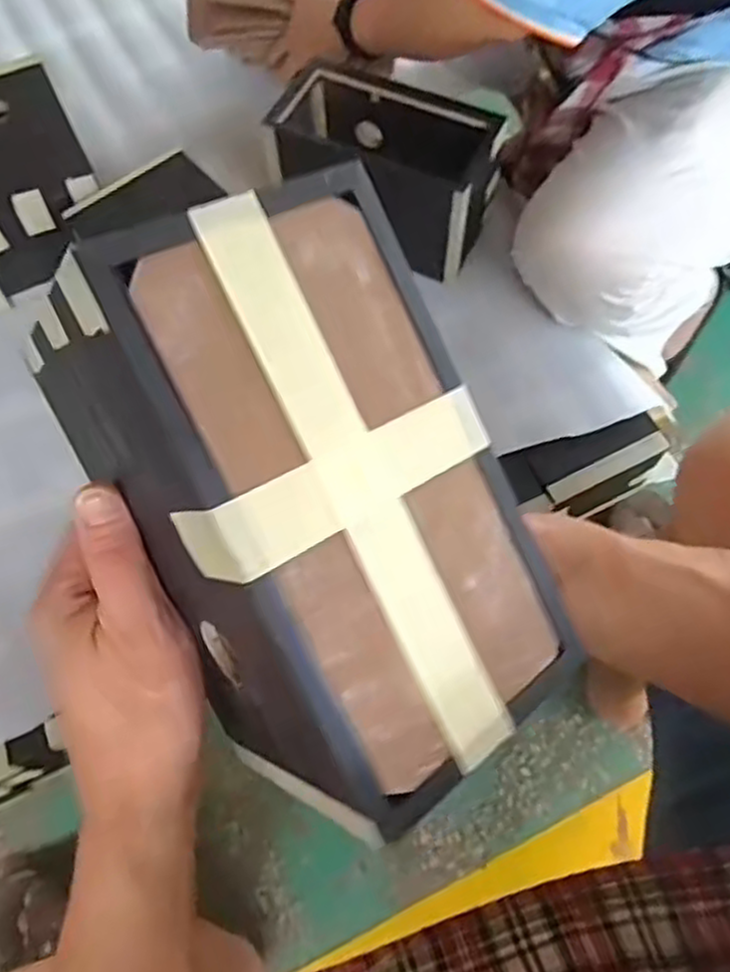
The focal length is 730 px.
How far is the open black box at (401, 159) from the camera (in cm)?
76.6
